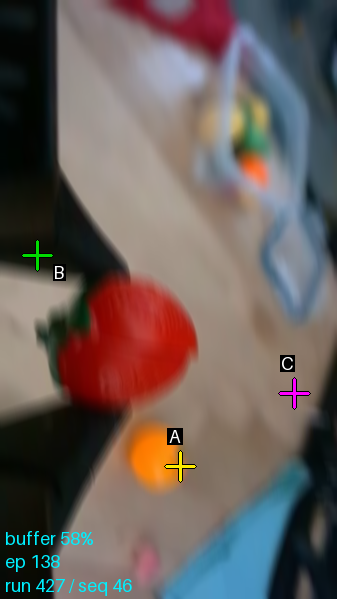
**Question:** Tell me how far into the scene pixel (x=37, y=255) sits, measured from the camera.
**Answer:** Approx. 3 inches

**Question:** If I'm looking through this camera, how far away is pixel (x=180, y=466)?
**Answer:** Approx. 11 inches

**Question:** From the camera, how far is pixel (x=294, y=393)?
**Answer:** Approx. 21 inches

